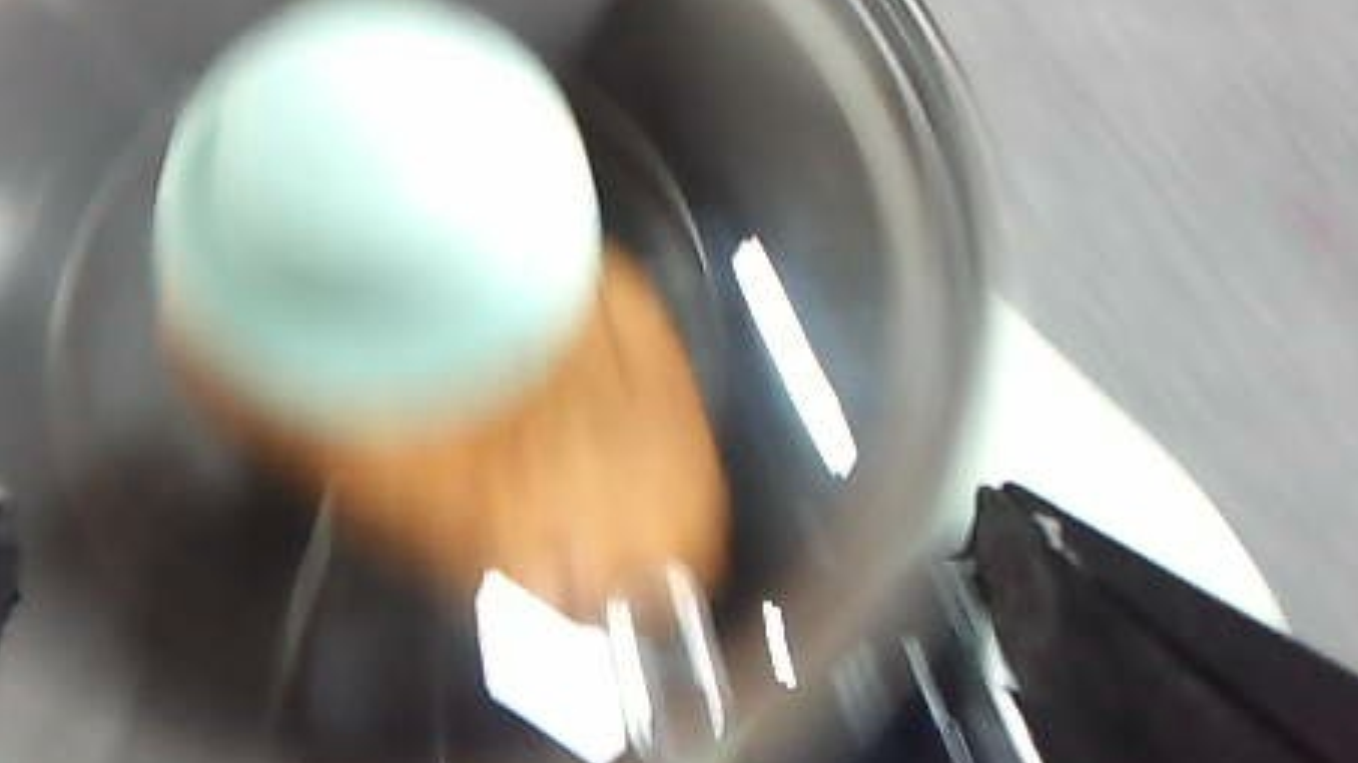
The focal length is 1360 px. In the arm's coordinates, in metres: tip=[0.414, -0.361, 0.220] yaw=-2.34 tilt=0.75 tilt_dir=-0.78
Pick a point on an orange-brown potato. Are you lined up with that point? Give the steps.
Orange-brown potato: pixel (581, 458)
Going straight down, the gripper lands at: (506, 604)
Offset right in the picture ~ 0.010 m
Offset up in the picture ~ 0.017 m
Picture right, in the arm's axes = (cos(yaw), sin(yaw)) = (cos(-2.34), sin(-2.34)) = (-0.696, -0.718)
Picture up, in the arm's axes = (-sin(yaw), cos(yaw)) = (0.718, -0.696)
Move = offset right * picture right + offset up * picture up = 0.010 * (-0.696, -0.718) + 0.017 * (0.718, -0.696) = (0.005, -0.019) m
Goal = tip + move = (0.414, -0.361) + (0.005, -0.019) = (0.419, -0.380) m
Distance to move = sqrt(0.005**2 + (-0.019)**2) = 0.01965 m
Lined up (within 0.02 m)? 0.01965 < 0.02, so yes
